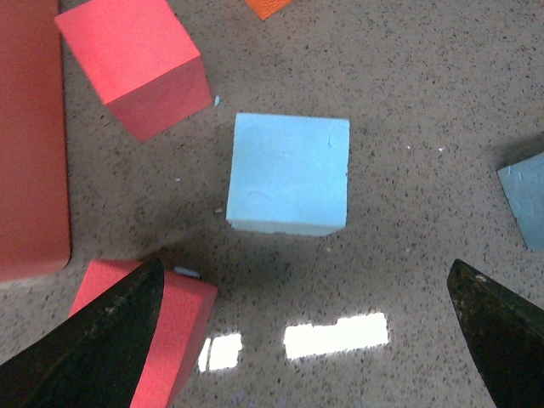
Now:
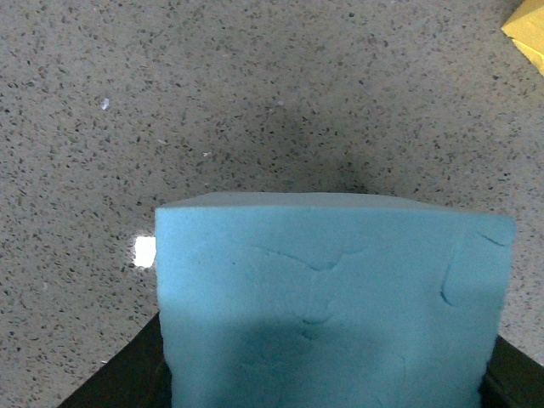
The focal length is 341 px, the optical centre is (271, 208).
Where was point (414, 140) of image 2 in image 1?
out of view
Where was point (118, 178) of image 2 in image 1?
[389, 179]
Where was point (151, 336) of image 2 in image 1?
on the gripper
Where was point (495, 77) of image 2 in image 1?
out of view
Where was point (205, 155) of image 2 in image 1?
[440, 149]
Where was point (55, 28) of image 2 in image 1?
[323, 92]
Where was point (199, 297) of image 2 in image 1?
moved
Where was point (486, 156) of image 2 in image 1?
out of view
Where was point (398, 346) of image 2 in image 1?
moved
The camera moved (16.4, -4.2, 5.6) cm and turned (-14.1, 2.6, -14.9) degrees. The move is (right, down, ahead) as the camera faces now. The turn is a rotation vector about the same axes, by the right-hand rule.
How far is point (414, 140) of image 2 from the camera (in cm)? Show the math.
In image 1: out of view, so can't triangulate
Estimated depth ≈ 19.4 cm
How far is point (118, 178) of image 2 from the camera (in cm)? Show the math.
In image 1: (389, 179)
Lens distortion: small
Corrected for the turn = (389, 179) rotated by (14.1, -2.6, 14.9) degrees = (391, 124)
Shift in x = 391 - 118 = 273 px
Pixels from centre = 391 - 271 = 120 px
Depth = (focal length · move right - pixels from centre · move ahead) / shift = (341 · 16.4 - 120 · 5.6) / 273 = (5592.4 - 672) / 273 = 4920.4 / 273 = 18.0 cm
